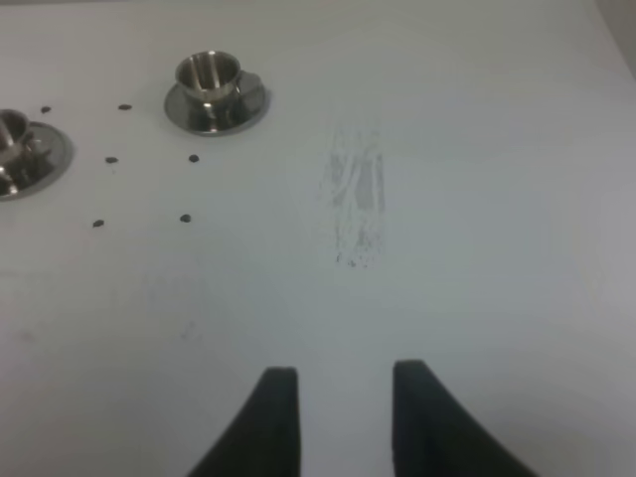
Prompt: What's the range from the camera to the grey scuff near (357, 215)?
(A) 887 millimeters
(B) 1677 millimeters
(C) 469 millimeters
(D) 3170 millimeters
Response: C

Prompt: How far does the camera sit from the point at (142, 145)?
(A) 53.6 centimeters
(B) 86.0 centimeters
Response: A

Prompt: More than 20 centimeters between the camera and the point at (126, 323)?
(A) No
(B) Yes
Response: B

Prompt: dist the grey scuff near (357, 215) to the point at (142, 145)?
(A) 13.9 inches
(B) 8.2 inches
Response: B

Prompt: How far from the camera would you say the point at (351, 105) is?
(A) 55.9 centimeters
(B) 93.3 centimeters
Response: A

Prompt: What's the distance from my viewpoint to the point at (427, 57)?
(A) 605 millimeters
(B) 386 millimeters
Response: A

